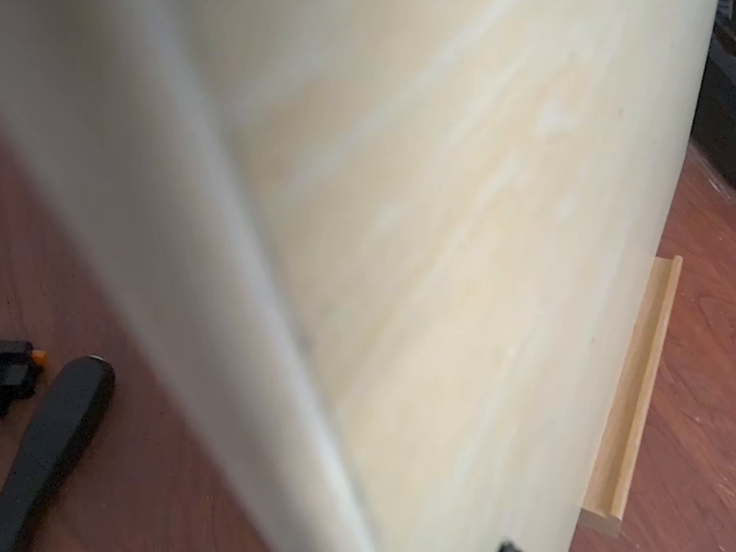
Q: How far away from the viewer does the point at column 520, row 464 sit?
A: about 9 cm
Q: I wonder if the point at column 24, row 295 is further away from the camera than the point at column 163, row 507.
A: yes
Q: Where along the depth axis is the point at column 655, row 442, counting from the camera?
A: about 33 cm
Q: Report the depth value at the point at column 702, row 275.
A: about 42 cm
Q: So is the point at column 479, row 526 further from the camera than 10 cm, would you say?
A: no
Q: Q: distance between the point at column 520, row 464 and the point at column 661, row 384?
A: about 33 cm
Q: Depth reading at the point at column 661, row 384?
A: about 35 cm
